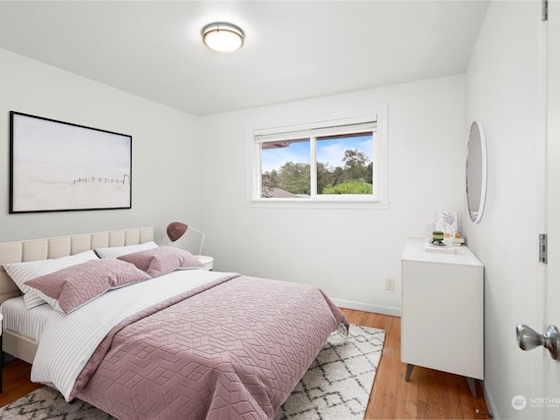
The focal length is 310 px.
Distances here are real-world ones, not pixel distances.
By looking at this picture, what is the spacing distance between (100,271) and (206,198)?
7.38 feet

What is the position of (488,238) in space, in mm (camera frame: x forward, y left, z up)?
(1940, -1259, -173)

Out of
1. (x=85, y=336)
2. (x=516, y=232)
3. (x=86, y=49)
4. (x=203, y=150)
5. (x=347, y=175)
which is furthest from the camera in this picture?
(x=203, y=150)

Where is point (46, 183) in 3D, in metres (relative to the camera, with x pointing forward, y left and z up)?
(2.64, 2.02, 0.23)

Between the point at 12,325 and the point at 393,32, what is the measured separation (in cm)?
342

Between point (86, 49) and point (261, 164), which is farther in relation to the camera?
point (261, 164)

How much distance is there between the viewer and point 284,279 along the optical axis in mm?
3920

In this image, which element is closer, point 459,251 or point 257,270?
point 459,251

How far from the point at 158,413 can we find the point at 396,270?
2.64 m

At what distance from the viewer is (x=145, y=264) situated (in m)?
2.79

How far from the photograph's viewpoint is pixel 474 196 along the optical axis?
7.58 feet

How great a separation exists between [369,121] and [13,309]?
356 centimetres

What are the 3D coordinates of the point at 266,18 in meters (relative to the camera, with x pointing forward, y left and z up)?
(2.03, 0.09, 1.25)

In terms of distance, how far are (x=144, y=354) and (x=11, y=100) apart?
2.32m

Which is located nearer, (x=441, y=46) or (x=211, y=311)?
(x=211, y=311)

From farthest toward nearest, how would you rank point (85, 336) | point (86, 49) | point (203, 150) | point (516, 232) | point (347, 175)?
point (203, 150)
point (347, 175)
point (86, 49)
point (85, 336)
point (516, 232)

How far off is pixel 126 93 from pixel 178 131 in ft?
2.69

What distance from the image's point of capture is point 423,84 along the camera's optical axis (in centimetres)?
317

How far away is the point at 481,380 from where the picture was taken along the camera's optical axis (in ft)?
6.74

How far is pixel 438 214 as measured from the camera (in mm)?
2990

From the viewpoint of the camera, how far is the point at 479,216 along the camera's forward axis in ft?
6.99

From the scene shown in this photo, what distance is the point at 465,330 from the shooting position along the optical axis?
202cm

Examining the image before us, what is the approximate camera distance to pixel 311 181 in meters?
3.85
